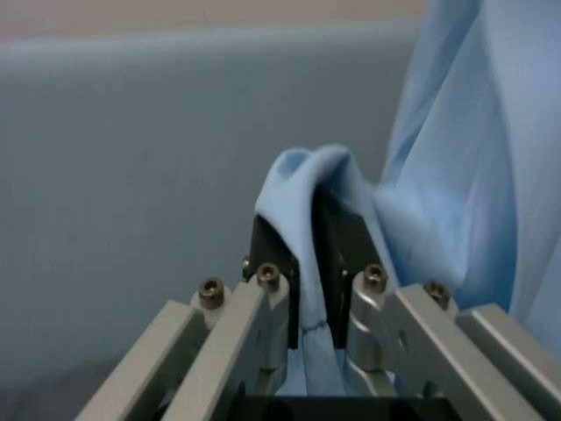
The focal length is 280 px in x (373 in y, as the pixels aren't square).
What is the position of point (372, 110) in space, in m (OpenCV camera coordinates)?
(0.182, -0.146, 0.549)

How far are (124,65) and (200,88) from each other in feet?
0.349

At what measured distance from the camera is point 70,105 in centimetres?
39.0

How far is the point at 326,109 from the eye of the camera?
521 mm

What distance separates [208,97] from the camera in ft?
1.470

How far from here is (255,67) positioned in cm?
46.8

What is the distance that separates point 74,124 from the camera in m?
0.395

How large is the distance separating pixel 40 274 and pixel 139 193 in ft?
0.544

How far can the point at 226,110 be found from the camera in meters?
0.461

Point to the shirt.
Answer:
(302,189)

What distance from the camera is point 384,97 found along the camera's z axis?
552 mm

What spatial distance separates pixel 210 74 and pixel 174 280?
0.853ft

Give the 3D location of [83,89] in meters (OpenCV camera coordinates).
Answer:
(-0.270, -0.127, 0.392)

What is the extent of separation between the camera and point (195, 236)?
1.578 ft

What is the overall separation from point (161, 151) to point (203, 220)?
4.18 inches
